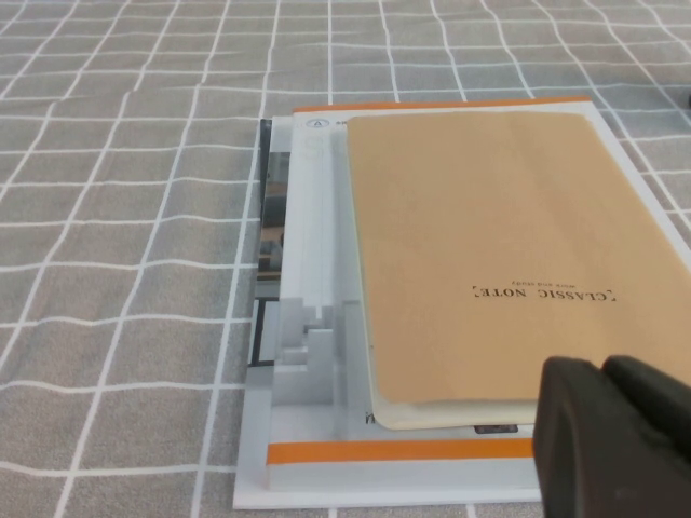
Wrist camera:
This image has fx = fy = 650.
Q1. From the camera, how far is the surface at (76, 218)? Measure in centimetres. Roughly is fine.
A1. 38 cm

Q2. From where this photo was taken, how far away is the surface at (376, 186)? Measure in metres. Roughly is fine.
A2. 0.33 m

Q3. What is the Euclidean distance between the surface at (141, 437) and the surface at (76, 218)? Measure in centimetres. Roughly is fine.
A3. 17 cm

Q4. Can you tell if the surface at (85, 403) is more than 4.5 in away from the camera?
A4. Yes

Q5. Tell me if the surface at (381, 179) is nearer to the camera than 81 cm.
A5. Yes

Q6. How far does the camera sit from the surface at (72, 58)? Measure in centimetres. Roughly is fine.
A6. 54 cm

